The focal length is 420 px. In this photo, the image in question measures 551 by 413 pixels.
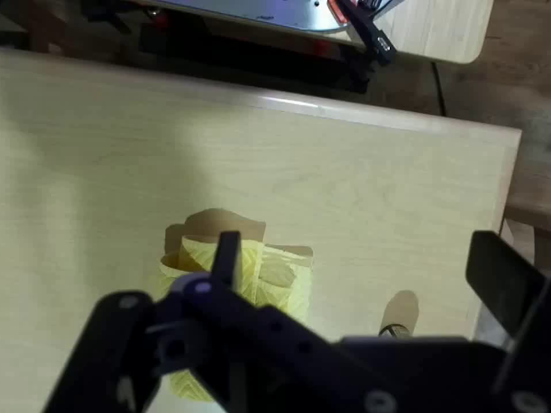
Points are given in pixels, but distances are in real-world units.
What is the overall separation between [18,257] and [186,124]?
0.294 metres

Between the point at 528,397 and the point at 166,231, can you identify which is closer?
the point at 528,397

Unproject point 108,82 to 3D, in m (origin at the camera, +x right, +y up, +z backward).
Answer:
(-0.212, 0.158, -0.538)

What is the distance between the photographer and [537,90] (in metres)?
1.315

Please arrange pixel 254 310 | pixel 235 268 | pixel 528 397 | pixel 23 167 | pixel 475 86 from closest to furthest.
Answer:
pixel 528 397
pixel 254 310
pixel 235 268
pixel 23 167
pixel 475 86

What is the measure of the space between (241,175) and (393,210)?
0.691ft

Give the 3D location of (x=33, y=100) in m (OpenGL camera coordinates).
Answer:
(-0.310, 0.135, -0.541)

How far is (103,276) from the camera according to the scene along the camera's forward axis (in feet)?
1.915

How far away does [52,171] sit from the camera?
558 millimetres

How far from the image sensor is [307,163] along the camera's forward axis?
0.559m

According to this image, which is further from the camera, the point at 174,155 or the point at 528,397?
the point at 174,155

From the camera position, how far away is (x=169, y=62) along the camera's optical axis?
47.20 inches

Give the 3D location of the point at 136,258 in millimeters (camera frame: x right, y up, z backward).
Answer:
(-191, -72, -580)

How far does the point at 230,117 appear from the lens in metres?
0.548

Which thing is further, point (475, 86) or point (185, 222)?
point (475, 86)

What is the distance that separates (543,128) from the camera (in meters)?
1.336

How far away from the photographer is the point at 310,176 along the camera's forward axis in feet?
1.844

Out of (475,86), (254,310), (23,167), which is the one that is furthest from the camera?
(475,86)

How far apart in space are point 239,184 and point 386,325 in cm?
28.7

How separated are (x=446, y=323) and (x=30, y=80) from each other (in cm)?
64.5

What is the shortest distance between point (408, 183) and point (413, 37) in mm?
189

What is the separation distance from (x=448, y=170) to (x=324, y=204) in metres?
0.171

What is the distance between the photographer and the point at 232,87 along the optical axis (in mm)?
544
